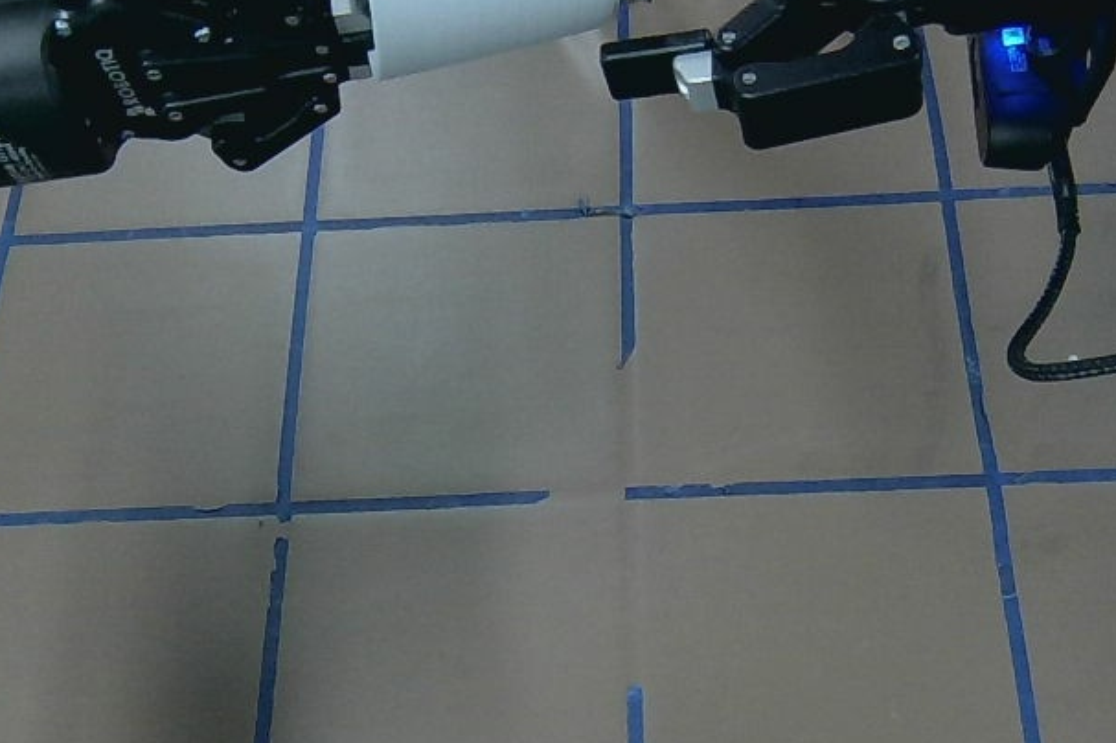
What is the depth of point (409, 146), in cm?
102.3
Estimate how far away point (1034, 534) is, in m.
0.859
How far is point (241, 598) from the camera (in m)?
0.869
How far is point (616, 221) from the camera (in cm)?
98.1
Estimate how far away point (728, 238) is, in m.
0.965
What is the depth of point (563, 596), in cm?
85.7
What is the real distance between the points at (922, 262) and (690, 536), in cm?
27.8
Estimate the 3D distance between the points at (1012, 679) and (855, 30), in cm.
51.8
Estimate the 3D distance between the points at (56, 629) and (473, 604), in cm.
28.2
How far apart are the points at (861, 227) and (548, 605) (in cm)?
37.3
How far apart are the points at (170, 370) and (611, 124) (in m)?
0.391
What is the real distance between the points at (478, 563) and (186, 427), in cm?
24.4
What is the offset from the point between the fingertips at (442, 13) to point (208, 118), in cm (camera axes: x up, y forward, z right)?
-3.6, 0.5, -8.6
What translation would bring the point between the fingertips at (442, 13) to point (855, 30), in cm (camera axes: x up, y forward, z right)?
-2.6, -5.4, 13.8
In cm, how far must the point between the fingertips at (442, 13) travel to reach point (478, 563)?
46.1
